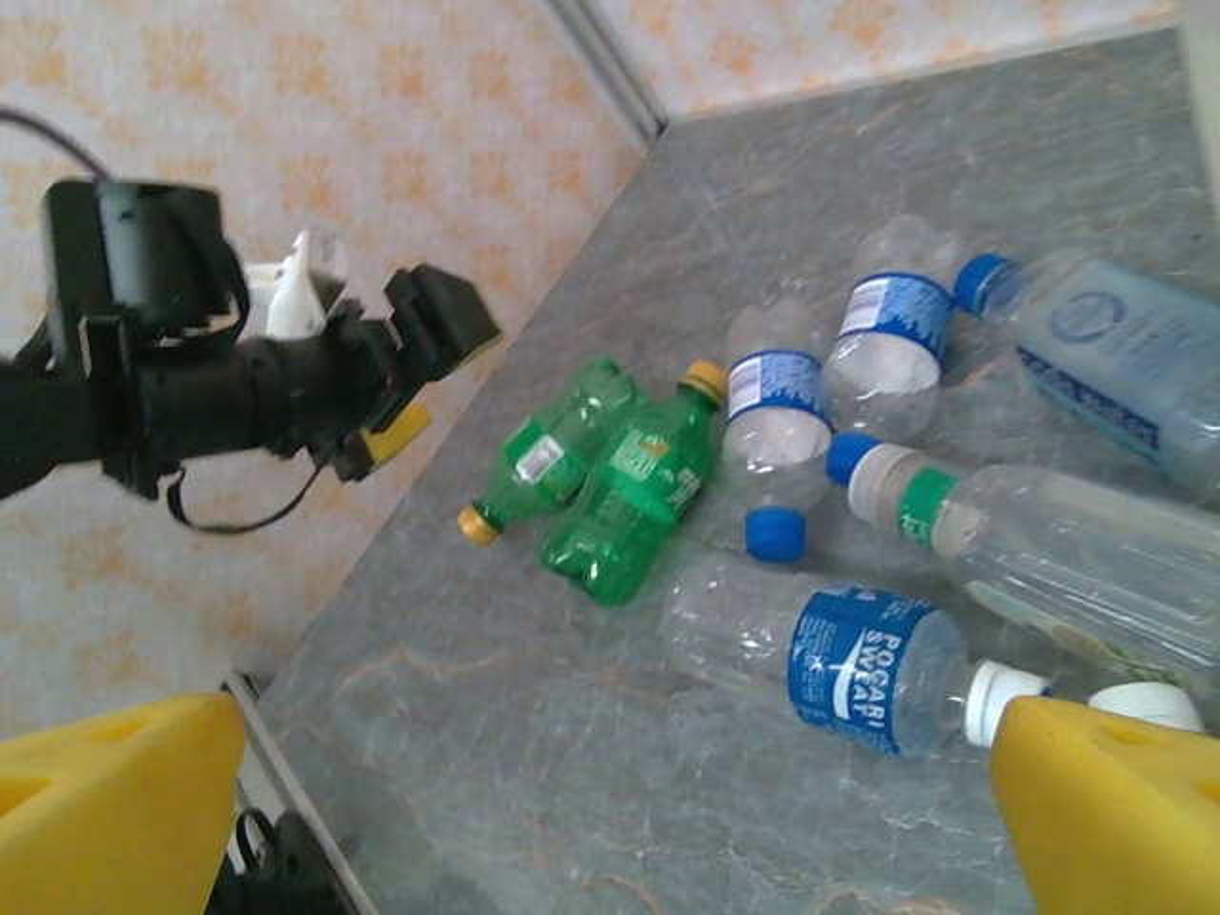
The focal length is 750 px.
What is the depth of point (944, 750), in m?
0.307
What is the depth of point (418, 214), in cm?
72.1
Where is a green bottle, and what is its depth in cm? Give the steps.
Position in the image: (658, 458)
Edges: (578, 586), (719, 367)
Apparent size = √((719 - 578)² + (586 - 367)²) = 260 px
Actual size ≈ 16.0 cm
Distance from the camera = focal length × actual size / apparent size = 750 × 16.0 / 260 = 46.2 cm
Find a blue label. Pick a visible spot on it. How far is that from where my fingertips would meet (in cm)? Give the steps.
Where the fingertips would meet: pixel (620, 731), depth ≈ 9.3 cm
Blue label: pixel (853, 630), depth ≈ 29.2 cm
Forward = object depth - fingertip depth = 29.2 - 9.3 = 19.9 cm
Right of the fingertips ≈ 9.2 cm
Down from the fingertips ≈ 3.5 cm
Distance = √(forward² + right² + down²) = √(19.9² + 9.2² + 3.5²) = 22.2 cm
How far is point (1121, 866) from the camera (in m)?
0.071
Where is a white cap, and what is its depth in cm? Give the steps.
Position in the image: (997, 685)
Edges: (990, 746), (1015, 670)
Apparent size = √((1015 - 990)² + (746 - 670)²) = 80 px
Actual size ≈ 2.9 cm
Distance from the camera = focal length × actual size / apparent size = 750 × 2.9 / 80 = 27.2 cm
